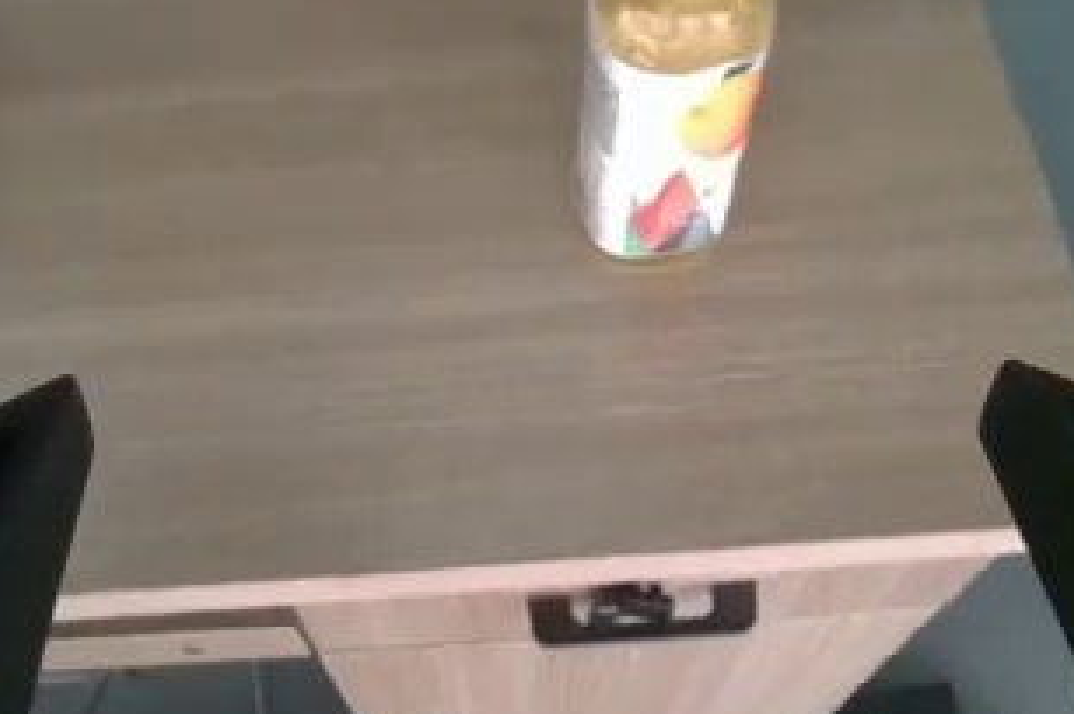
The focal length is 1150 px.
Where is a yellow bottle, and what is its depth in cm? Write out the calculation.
Position in the image: (673, 57)
Opposite edges: (590, 46), (769, 57)
Span in the image = sqrt((769 - 590)^2 + (57 - 46)^2) = 179 px
Physical span ≈ 6.5 cm
Distance from the camera = focal length * physical span / span in the image = 1150 * 6.5 / 179 = 41.8 cm
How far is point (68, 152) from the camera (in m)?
0.556
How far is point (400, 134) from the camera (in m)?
0.550
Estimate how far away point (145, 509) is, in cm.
46.5
